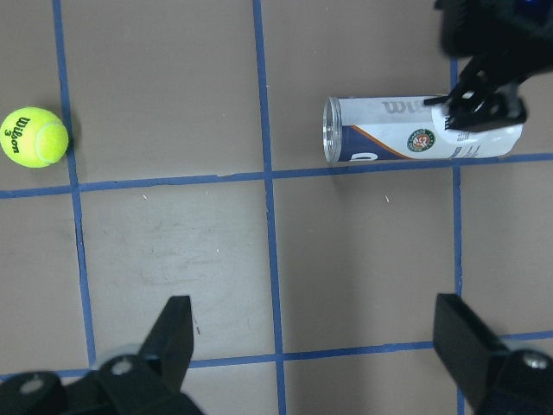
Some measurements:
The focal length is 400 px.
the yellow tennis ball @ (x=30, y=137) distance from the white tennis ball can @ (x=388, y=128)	38.2 cm
